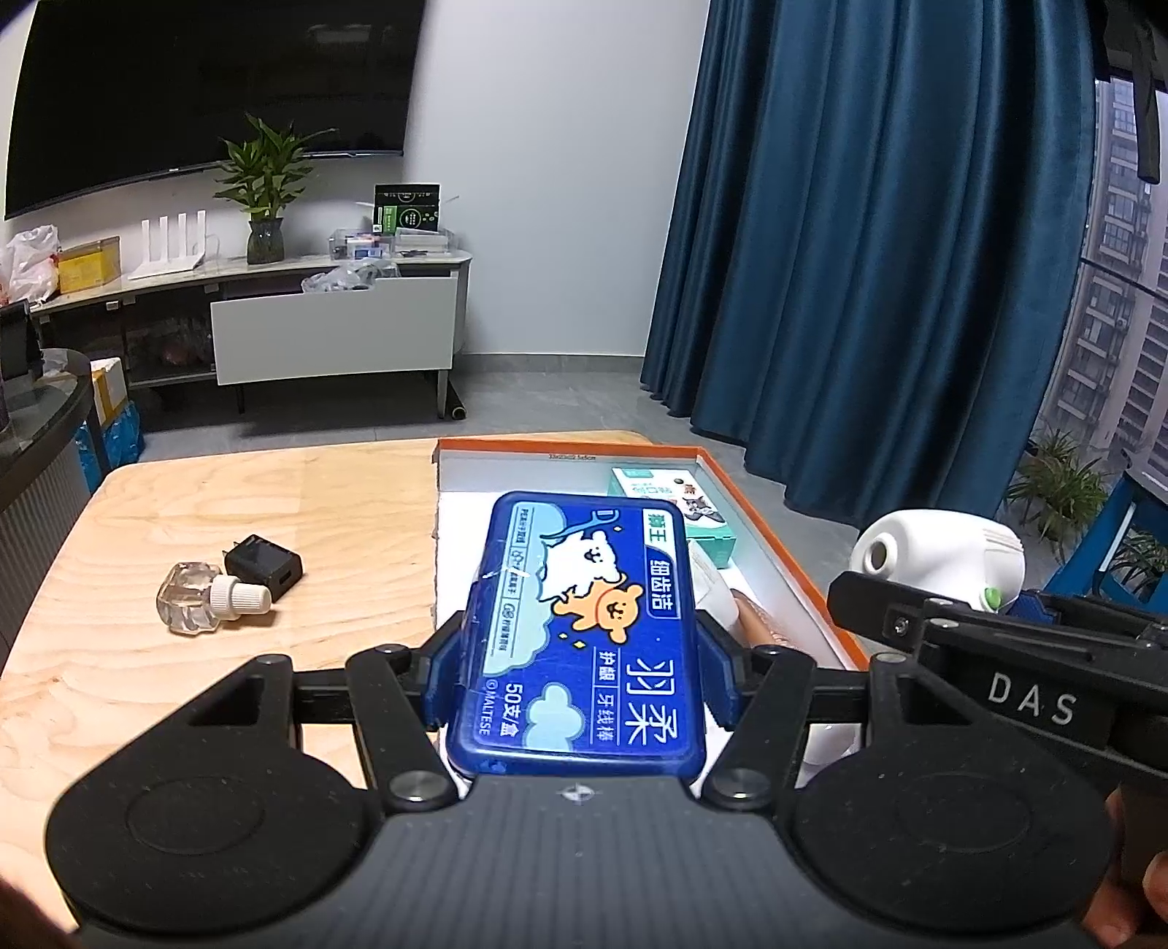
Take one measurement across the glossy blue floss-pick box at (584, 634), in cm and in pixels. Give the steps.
Actual span: about 5.7 cm
Edge pixels: (460, 632), (695, 636)
Span in pixels = sqrt((695 - 460)^2 + (636 - 632)^2) = 235 px
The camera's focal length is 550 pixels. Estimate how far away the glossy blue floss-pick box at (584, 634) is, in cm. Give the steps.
Depth = focal length * actual span / span in pixels = 550 * 5.7 / 235 = 13.3 cm
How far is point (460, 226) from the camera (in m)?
1.53
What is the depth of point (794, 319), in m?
1.25
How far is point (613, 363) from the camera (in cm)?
195.4
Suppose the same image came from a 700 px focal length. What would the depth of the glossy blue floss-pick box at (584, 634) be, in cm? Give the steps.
Depth = focal length * actual span / span in pixels = 700 * 5.7 / 235 = 17.0 cm
